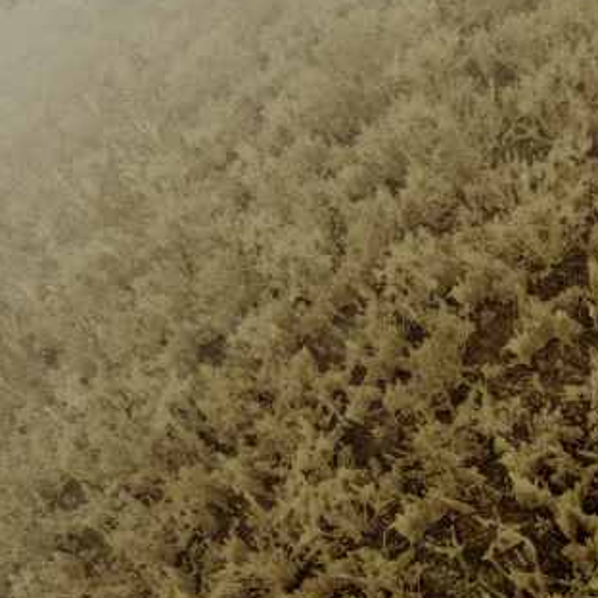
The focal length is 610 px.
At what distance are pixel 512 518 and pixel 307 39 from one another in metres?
6.12

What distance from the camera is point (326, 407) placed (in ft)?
15.3

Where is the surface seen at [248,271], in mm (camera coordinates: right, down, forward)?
(-488, -228, 5981)

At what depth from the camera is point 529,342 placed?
3.99 metres

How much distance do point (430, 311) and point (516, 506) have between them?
1436 mm

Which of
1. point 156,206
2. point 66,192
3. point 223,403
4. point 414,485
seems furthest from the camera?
point 66,192

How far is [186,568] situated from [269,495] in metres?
0.87

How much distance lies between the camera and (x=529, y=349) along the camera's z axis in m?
4.03

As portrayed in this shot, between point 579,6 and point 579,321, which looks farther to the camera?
point 579,6

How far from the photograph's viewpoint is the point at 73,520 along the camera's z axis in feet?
16.3

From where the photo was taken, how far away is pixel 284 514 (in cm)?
370

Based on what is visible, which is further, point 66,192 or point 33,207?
point 33,207

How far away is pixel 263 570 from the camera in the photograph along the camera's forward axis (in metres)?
3.64

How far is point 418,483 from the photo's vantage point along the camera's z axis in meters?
3.92

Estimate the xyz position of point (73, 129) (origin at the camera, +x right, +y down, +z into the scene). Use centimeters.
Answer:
(-315, -230, 899)

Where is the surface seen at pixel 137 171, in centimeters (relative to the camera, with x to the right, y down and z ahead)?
(-185, -140, 728)

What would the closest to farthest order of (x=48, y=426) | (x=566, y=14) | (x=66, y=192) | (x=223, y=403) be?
(x=223, y=403) < (x=566, y=14) < (x=48, y=426) < (x=66, y=192)

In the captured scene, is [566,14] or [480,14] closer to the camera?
[566,14]

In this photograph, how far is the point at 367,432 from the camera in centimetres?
434

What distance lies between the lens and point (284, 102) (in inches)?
264

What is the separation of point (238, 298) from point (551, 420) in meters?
2.83

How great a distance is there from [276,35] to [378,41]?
1.64 m

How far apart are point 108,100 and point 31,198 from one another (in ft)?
6.06
